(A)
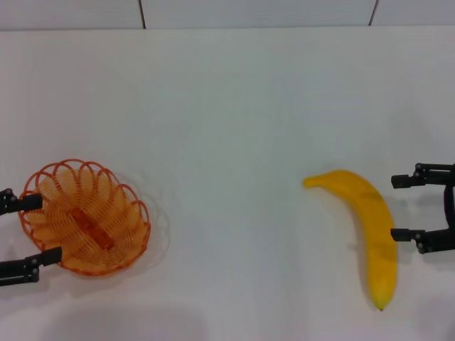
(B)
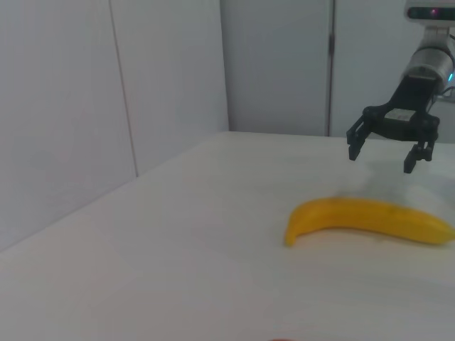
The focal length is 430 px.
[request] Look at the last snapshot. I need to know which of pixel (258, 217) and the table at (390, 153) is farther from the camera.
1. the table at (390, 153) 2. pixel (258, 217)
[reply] 1
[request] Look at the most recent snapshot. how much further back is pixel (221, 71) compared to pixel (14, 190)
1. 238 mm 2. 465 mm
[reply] 2
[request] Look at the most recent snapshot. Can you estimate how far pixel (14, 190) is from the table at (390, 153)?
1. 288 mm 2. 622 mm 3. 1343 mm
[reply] 2
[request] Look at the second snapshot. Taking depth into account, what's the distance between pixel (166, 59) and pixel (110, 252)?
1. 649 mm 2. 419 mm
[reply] 2
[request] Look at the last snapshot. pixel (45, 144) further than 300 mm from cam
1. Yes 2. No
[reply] 1
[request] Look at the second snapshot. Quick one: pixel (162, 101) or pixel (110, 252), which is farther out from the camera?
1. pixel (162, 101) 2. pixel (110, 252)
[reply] 1
